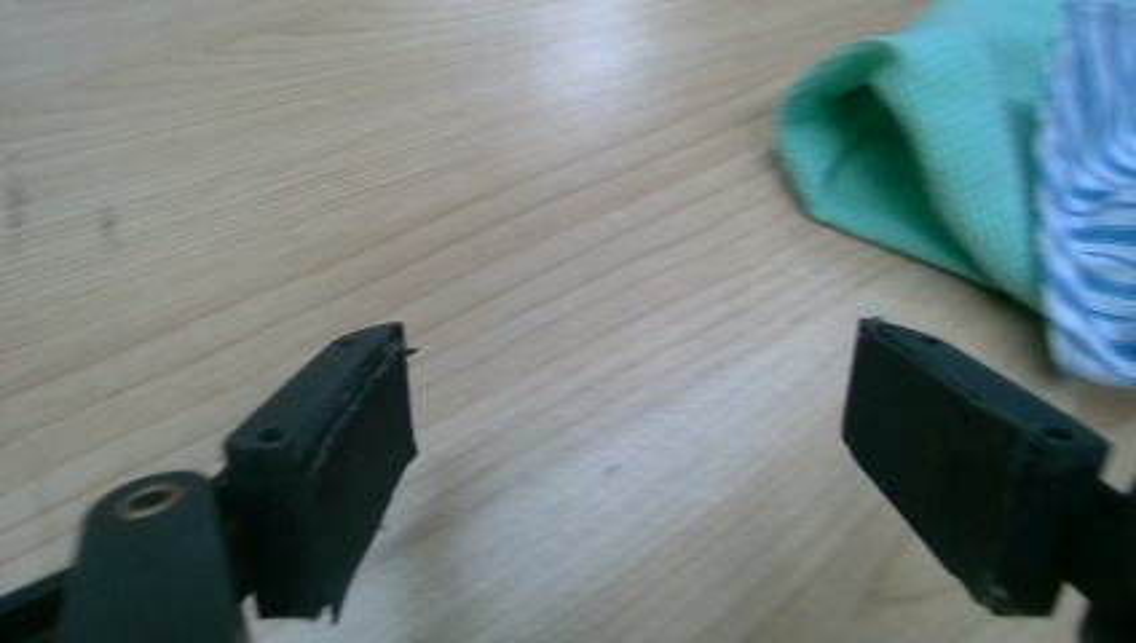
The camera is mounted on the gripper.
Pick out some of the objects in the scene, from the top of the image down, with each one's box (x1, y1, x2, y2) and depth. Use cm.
- green cloth: [777, 0, 1061, 308], 14.4 cm
- blue white striped cloth: [1037, 0, 1136, 386], 16.3 cm

